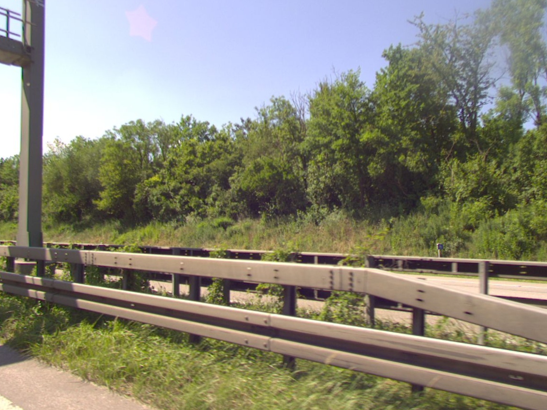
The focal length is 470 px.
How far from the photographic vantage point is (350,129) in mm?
32519

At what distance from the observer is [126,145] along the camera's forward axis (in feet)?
172

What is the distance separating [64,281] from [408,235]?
22004 mm

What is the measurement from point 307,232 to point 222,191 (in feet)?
47.8

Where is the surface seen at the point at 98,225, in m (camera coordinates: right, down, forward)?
(-21.52, 2.45, 58.23)

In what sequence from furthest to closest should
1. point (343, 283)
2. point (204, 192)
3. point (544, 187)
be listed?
point (204, 192) → point (544, 187) → point (343, 283)

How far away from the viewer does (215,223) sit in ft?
135

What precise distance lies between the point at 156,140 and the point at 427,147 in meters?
30.4

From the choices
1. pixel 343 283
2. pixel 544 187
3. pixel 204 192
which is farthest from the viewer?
pixel 204 192

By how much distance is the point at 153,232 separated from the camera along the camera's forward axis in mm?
45363

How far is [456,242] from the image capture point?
86.0 ft

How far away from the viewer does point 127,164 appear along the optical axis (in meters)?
52.3

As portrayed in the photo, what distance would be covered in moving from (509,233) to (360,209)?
1253cm

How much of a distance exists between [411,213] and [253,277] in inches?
681

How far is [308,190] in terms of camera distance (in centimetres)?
4115

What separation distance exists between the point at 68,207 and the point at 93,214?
3.55 metres

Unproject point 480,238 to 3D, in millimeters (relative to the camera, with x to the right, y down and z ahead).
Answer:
(11246, 1756, 25788)

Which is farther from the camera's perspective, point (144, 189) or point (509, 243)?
point (144, 189)

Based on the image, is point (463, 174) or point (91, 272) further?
point (463, 174)

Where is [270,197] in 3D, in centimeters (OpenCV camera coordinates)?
(-33, -70, 4301)

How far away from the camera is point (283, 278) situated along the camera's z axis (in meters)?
17.8

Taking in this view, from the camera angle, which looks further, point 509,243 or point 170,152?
point 170,152

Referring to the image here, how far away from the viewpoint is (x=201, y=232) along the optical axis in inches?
1598
